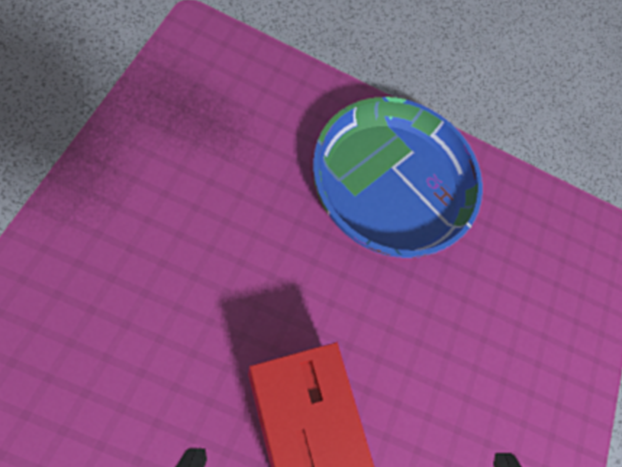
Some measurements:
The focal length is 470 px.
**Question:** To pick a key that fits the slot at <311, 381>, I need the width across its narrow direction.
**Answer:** Roughly 0.6 centimeters

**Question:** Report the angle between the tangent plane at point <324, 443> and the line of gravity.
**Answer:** Roughly 90 degrees

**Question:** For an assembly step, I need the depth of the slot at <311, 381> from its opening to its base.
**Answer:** Roughly 0.6 centimeters

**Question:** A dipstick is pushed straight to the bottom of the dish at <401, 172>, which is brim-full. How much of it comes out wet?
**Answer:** Roughly 1.6 centimeters

